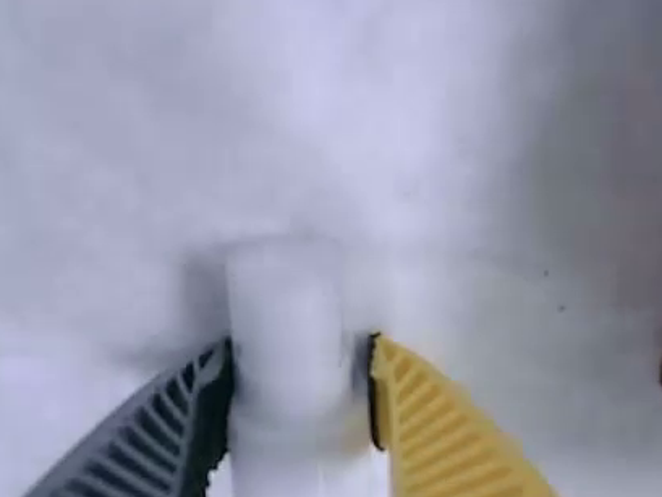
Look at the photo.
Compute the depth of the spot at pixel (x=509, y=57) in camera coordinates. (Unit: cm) The depth is 11 cm.
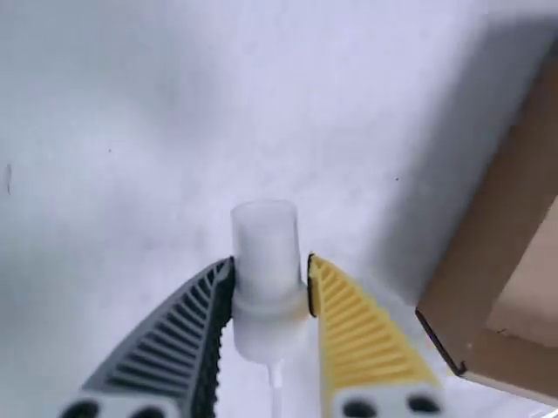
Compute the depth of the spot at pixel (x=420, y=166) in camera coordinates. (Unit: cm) The depth is 18 cm.
